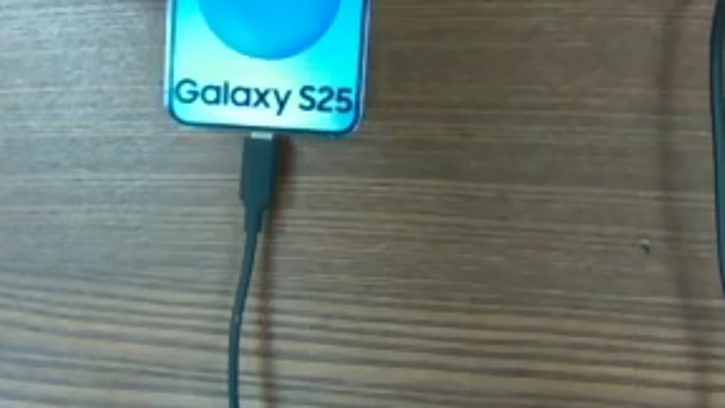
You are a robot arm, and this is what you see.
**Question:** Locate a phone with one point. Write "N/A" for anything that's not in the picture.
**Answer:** (270, 1)

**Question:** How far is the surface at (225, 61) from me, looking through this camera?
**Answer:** 292 mm.

